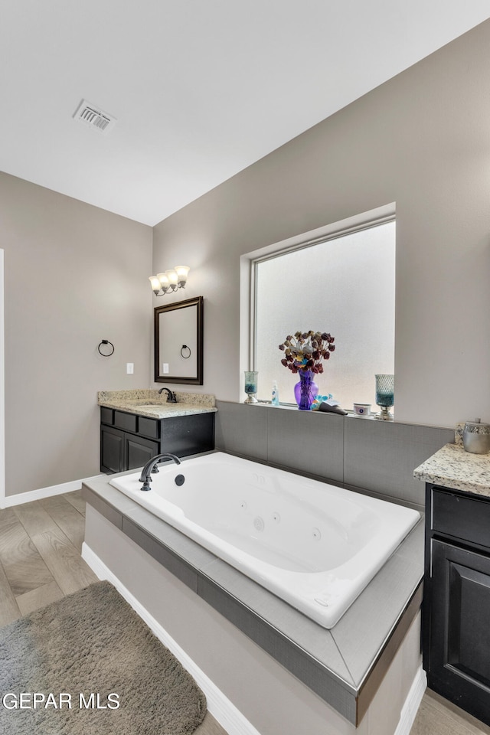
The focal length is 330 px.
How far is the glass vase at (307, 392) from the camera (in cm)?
223.2
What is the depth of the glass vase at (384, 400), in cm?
187.8
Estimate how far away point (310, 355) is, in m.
2.215
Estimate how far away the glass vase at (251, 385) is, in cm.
264.1
